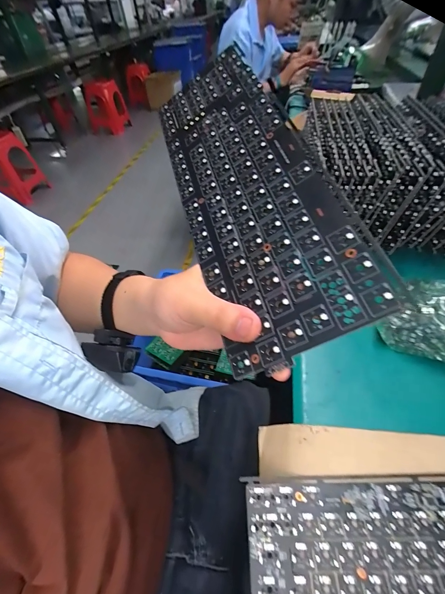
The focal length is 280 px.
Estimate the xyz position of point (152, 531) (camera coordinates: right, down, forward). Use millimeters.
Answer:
(-72, 240, 283)

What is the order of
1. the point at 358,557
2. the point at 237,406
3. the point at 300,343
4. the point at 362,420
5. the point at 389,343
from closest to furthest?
1. the point at 300,343
2. the point at 358,557
3. the point at 362,420
4. the point at 389,343
5. the point at 237,406

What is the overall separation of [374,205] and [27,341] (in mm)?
429

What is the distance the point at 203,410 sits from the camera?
45.0cm

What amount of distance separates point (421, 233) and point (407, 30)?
1544 millimetres

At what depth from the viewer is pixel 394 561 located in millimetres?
216

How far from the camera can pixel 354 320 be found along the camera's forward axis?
0.17 m

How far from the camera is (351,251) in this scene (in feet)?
0.59

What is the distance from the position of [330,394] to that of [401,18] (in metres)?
1.34

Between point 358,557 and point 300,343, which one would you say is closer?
point 300,343

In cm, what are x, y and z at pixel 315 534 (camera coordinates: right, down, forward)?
(7.7, 19.7, 23.0)

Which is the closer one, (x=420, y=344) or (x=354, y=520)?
(x=354, y=520)

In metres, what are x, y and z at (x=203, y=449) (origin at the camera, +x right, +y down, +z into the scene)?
(-0.028, 0.225, 0.409)

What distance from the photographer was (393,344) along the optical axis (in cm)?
33.7

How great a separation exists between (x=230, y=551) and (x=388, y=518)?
0.23m

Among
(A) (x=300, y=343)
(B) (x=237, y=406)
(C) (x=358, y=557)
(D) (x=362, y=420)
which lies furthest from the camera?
(B) (x=237, y=406)

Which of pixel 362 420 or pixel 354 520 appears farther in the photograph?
pixel 362 420

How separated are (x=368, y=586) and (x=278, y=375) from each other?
179 mm

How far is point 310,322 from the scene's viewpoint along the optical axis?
0.596 feet

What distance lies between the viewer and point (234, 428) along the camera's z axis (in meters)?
0.43

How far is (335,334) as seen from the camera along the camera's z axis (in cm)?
17.2

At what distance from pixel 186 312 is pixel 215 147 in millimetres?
179

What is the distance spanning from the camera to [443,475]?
25.0 centimetres
